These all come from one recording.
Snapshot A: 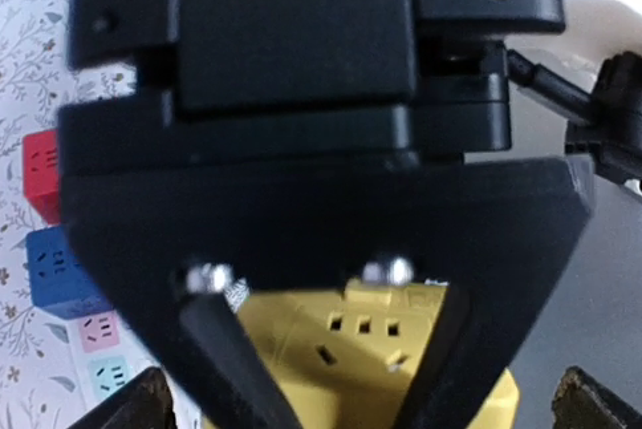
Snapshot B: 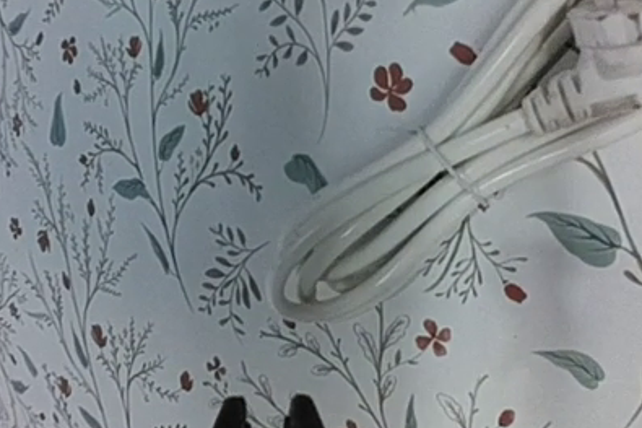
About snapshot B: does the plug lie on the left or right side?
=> Right.
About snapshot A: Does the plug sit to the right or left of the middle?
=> Left.
